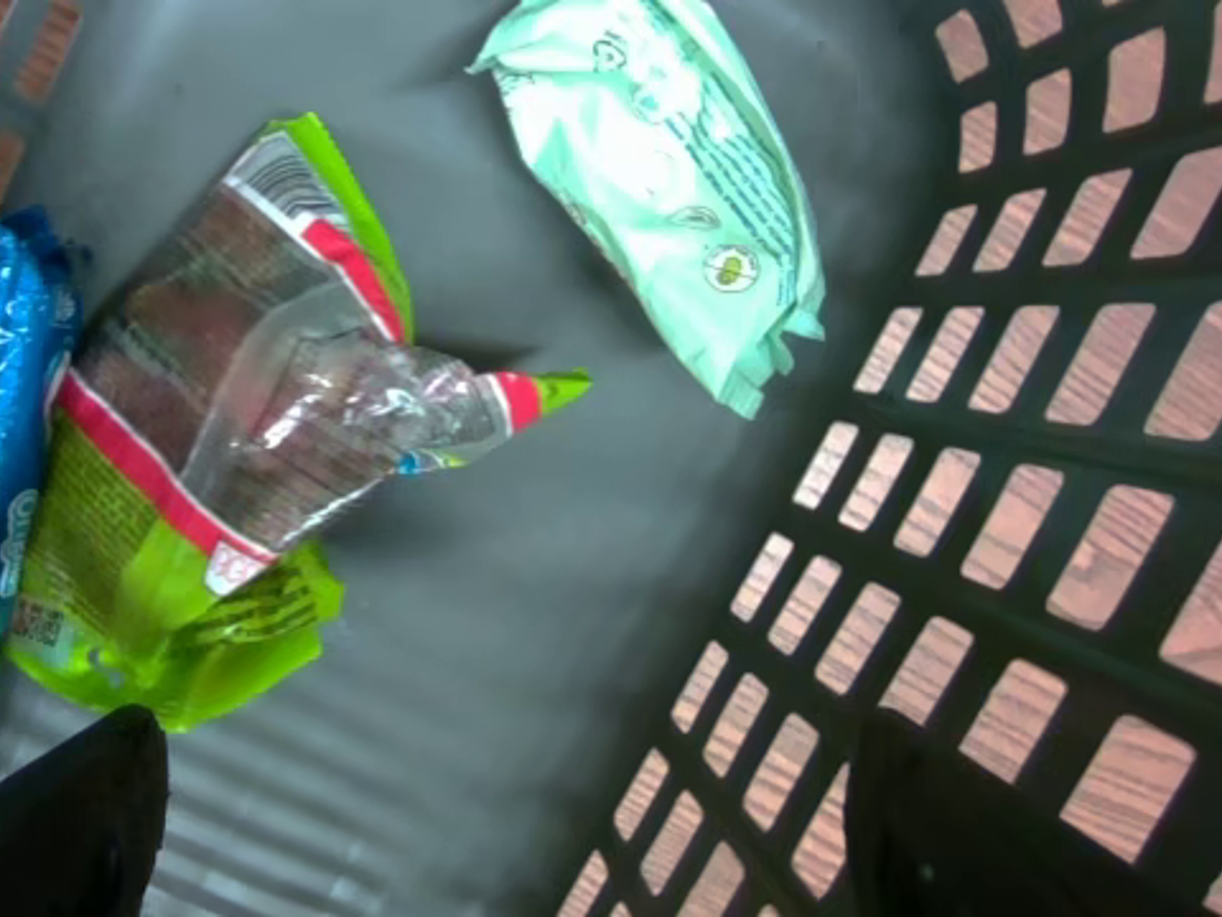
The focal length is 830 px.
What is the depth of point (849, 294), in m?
0.242
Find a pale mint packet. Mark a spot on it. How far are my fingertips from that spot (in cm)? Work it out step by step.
Where the fingertips would meet: pixel (486, 753), depth ≈ 9.5 cm
Pale mint packet: pixel (653, 149), depth ≈ 20.9 cm
Ahead = object depth − fingertip depth = 20.9 − 9.5 = 11.4 cm
Right of the fingertips ≈ 4.1 cm
Down from the fingertips ≈ -11.3 cm
Distance = √(ahead² + right² + down²) = √(11.4² + 4.1² + (-11.3)²) = 16.6 cm
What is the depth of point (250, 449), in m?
0.187
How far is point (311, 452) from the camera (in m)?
0.184
